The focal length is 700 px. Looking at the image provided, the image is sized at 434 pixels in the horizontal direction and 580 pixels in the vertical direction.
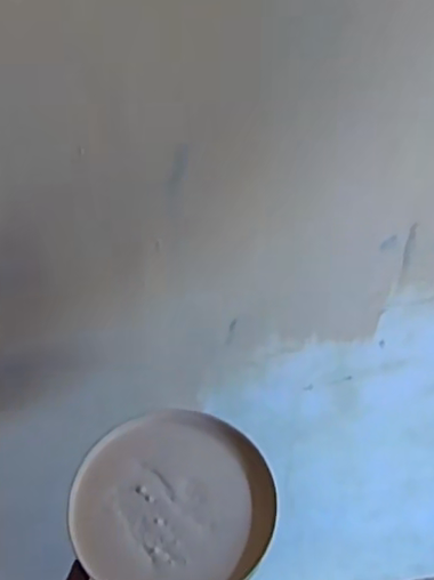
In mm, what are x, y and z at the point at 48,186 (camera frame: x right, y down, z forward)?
(-120, -73, 497)

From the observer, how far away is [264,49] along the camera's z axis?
0.448 m

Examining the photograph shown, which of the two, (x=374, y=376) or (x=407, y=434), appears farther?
(x=407, y=434)

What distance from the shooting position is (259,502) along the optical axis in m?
0.501

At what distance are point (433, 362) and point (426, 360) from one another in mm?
11

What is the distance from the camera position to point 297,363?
71.5cm

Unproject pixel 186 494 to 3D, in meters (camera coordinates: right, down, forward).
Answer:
(-0.022, 0.152, 0.511)

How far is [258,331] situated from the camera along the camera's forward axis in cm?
66.0

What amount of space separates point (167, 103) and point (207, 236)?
12.3 centimetres

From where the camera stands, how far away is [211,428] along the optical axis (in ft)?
1.753

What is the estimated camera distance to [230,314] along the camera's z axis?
635 mm

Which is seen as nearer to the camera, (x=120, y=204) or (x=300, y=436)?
(x=120, y=204)

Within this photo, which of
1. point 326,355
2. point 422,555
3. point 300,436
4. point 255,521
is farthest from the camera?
point 422,555

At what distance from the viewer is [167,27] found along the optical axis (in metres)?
0.427

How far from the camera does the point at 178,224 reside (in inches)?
21.05

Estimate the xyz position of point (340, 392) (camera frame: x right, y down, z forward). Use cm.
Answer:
(13.4, 11.2, 76.4)

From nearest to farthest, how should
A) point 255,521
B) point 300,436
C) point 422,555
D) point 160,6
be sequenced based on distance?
point 160,6 < point 255,521 < point 300,436 < point 422,555

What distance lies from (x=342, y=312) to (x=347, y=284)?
0.040 m

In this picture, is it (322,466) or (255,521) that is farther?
(322,466)

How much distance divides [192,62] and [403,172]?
193 millimetres

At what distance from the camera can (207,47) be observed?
1.442 feet

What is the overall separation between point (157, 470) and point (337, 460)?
42.4cm

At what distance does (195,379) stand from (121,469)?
0.194 m
